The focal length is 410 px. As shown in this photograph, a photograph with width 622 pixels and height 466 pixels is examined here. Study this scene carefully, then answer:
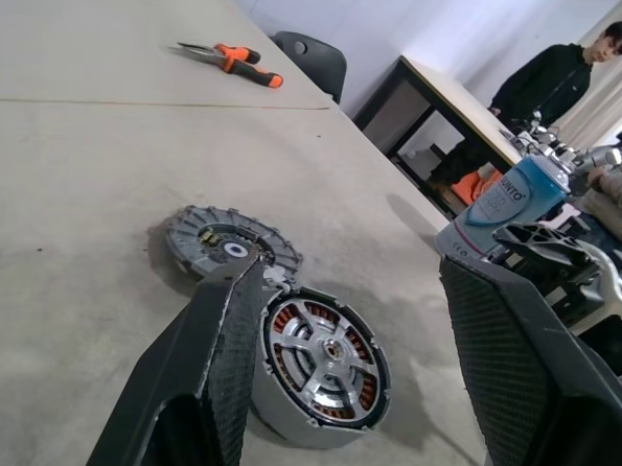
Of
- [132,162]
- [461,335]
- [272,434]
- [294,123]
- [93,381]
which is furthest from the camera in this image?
[294,123]

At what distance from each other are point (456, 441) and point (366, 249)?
18.4 centimetres

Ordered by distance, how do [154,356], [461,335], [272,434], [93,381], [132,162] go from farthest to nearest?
1. [132,162]
2. [272,434]
3. [93,381]
4. [461,335]
5. [154,356]

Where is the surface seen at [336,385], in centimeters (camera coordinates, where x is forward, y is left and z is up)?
(23.1, -1.4, -8.7)

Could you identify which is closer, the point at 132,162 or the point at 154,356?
the point at 154,356

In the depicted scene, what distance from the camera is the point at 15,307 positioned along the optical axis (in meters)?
0.180

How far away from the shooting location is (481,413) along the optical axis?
8.1 cm

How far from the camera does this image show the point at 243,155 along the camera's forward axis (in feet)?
1.261

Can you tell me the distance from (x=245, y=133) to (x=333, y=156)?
139 mm

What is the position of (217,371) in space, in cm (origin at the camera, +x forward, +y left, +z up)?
(6.6, 1.5, -2.3)

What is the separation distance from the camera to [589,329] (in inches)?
9.60

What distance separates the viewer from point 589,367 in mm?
62

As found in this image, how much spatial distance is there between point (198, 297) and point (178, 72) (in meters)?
0.398

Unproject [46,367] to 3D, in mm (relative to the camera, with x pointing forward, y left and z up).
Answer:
(173, 113, -57)

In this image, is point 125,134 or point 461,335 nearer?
point 461,335

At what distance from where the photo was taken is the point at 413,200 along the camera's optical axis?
0.598m

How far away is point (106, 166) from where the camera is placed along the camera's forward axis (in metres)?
0.269

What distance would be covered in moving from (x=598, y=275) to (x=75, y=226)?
31.7 cm

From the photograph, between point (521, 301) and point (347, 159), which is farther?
point (347, 159)

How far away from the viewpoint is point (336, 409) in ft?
0.718

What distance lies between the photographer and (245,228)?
28.9 cm

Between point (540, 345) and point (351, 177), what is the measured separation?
0.454 metres

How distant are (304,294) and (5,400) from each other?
16.0 cm
